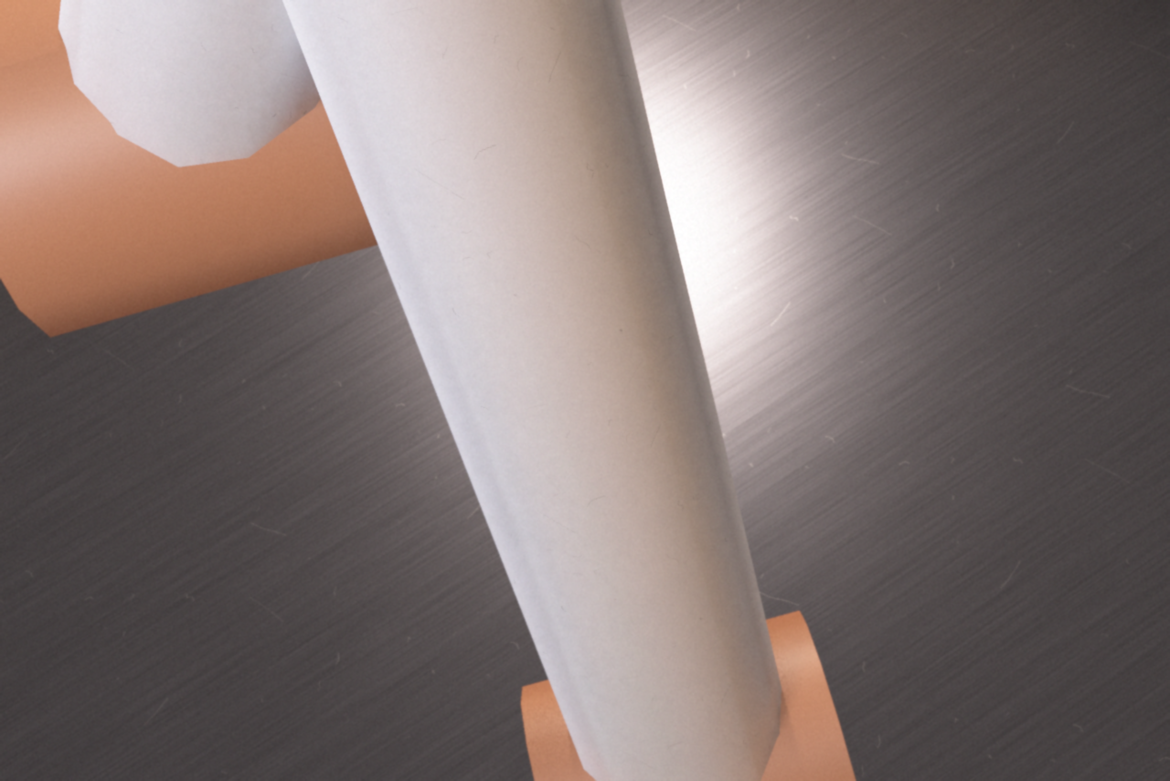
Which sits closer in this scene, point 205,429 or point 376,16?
point 376,16

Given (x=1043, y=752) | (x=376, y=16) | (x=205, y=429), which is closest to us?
(x=376, y=16)

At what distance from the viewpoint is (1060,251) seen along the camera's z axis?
102.1 cm

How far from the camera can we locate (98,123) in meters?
0.48

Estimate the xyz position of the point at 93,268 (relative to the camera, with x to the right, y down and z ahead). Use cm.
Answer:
(-13.1, -3.3, 50.3)

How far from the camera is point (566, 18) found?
1.386 ft

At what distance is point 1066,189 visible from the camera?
40.99 inches

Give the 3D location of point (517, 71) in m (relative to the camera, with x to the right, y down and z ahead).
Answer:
(-0.015, -0.071, 0.421)

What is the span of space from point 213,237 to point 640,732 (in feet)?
0.72

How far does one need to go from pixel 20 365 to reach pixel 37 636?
179 mm

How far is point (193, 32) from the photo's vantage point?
442mm

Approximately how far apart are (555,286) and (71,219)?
0.429 feet

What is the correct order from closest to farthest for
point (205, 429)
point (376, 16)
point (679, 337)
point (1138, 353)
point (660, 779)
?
point (376, 16) → point (679, 337) → point (660, 779) → point (1138, 353) → point (205, 429)

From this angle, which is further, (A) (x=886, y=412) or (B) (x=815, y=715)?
(A) (x=886, y=412)

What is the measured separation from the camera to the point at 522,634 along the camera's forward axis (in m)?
0.96

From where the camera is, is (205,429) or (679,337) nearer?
(679,337)

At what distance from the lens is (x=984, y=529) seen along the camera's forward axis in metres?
0.94

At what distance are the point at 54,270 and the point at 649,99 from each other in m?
0.66

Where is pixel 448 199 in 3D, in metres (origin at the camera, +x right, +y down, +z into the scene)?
(-0.032, -0.045, 0.444)

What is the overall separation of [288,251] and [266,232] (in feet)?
0.04

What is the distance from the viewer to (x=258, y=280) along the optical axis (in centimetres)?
110.3

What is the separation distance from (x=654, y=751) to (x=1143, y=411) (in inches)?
17.57

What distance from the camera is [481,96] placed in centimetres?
42.2
